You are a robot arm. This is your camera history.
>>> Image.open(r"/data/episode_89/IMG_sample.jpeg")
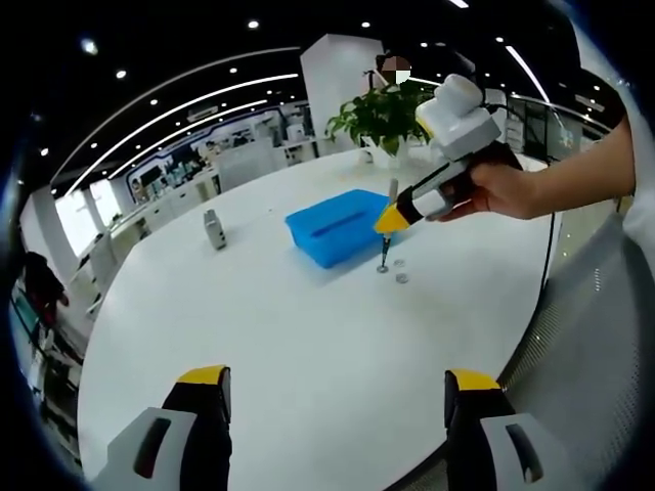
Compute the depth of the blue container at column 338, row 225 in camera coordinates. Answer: approximately 16in
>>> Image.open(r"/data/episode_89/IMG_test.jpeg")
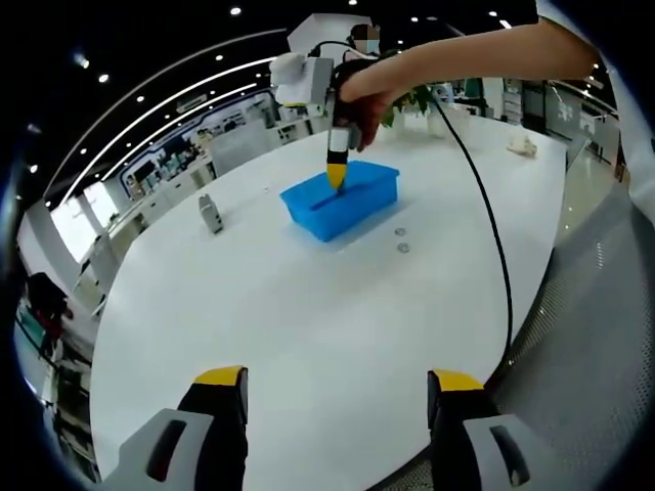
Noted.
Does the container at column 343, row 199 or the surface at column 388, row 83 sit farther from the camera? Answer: the container at column 343, row 199
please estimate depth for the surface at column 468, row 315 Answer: approximately 7in
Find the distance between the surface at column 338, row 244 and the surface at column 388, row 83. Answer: approximately 9in
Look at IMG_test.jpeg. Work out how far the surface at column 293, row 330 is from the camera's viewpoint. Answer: approximately 8in
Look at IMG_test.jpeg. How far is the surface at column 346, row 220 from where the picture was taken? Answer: approximately 12in
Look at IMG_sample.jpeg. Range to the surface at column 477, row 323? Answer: approximately 8in
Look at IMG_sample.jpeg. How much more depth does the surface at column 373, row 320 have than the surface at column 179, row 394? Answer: approximately 7in
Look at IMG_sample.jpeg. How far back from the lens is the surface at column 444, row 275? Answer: approximately 11in
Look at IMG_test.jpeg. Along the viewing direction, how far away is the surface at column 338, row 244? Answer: approximately 12in
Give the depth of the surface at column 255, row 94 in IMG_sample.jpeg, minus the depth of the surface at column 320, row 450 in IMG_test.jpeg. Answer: 132in
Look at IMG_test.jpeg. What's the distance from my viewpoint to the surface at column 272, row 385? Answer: approximately 7in
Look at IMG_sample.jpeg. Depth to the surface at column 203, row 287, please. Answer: approximately 13in
